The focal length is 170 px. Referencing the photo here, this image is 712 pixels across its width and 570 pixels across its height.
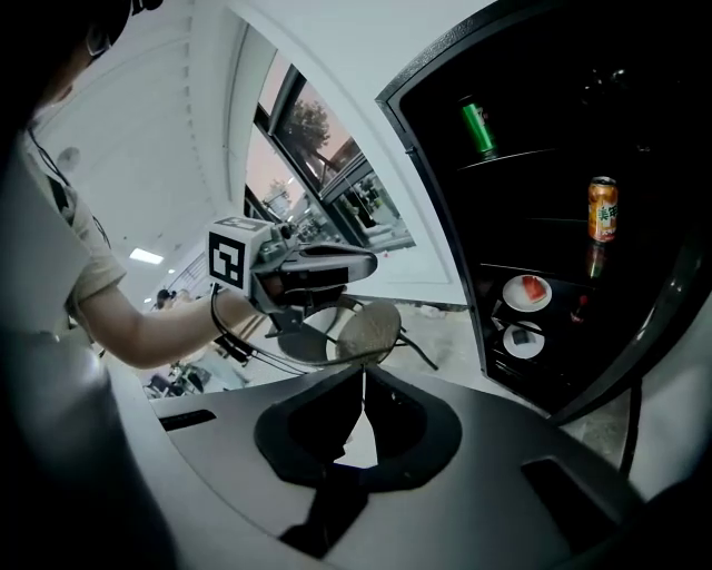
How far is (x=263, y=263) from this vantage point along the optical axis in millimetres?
159

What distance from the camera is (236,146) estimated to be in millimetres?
1395

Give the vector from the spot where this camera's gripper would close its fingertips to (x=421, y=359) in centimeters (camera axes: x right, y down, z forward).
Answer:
(33.0, 39.1, 79.5)

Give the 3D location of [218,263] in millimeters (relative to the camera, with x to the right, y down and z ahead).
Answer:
(-151, -20, 142)

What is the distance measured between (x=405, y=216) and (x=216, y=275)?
0.745 m

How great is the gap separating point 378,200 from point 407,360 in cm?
109.3

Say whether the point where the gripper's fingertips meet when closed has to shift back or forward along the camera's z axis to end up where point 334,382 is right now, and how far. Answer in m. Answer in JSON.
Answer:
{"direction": "back", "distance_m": 0.025}

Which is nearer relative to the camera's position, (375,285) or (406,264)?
(406,264)

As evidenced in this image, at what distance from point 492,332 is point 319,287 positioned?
1.801 feet

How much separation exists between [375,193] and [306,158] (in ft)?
2.216

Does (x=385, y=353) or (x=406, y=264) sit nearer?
(x=385, y=353)

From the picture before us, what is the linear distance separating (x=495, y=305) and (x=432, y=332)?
2.104 feet

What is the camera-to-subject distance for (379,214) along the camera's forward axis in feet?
4.121

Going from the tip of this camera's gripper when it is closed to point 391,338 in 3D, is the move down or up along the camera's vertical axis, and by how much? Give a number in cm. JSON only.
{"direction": "down", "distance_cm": 17.9}

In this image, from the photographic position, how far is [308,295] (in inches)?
8.56

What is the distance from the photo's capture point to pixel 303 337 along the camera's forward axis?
2.464ft

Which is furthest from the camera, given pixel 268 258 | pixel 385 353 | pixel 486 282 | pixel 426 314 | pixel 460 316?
pixel 426 314

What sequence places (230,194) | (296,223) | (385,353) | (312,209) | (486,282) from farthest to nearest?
(230,194), (296,223), (312,209), (385,353), (486,282)

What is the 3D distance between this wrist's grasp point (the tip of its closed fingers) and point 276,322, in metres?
0.148

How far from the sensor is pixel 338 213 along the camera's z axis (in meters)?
1.481

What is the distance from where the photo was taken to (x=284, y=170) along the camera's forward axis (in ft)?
4.670

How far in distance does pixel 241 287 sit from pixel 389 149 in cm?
68.8

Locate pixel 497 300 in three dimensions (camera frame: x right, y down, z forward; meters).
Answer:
(0.374, 0.050, 0.403)

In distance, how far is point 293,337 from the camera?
702 millimetres

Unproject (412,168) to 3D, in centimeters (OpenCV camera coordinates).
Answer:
(17.9, -43.4, 56.1)

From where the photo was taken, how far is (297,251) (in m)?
0.192

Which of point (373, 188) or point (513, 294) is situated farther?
point (373, 188)
